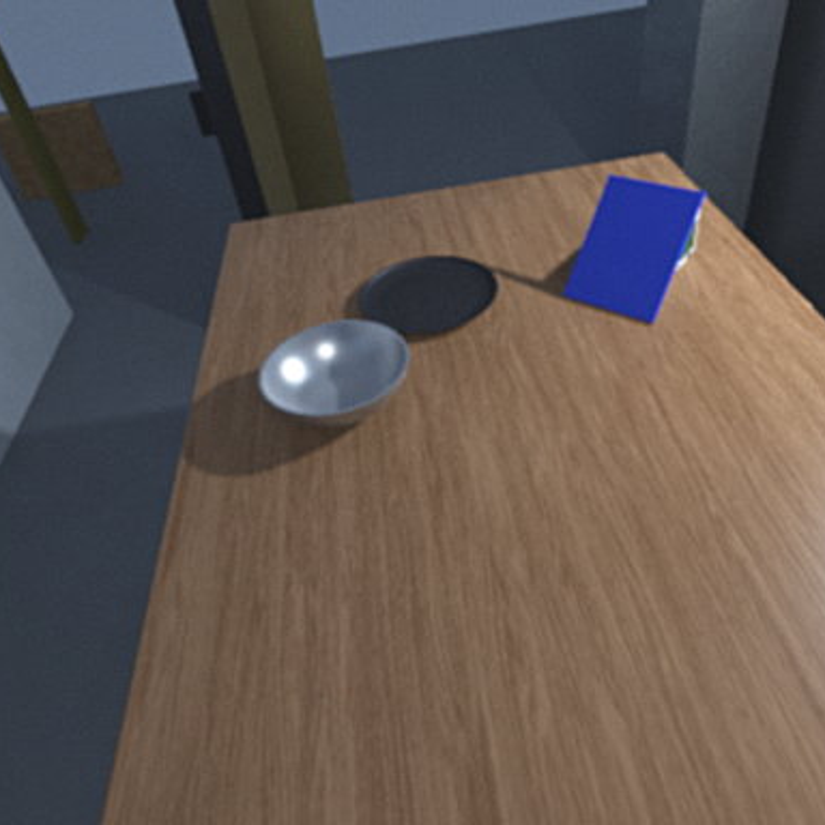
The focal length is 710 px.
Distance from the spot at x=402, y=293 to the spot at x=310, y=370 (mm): 181
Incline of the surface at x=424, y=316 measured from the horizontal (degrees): 1
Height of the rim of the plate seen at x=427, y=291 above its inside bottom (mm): 9
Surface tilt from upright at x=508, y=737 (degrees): 90
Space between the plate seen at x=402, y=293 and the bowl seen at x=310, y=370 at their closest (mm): 46
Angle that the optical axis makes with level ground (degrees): 41
